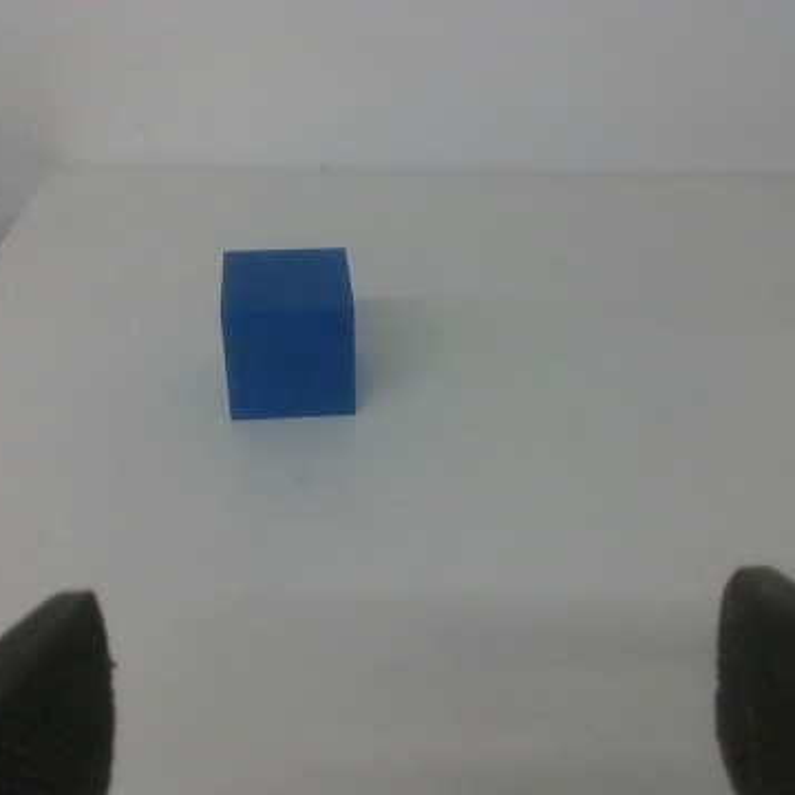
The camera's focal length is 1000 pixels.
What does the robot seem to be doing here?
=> It seems to be getting ready to pick up a blue cube from a white surface.
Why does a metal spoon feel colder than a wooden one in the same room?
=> Metal conducts heat away from your hand faster than wood does.
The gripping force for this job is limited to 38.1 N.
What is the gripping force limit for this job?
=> The gripping force limit is 38.1 N.
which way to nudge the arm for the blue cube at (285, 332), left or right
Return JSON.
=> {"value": "left"}
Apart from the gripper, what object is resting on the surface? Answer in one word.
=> Cube
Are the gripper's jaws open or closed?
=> Wide open
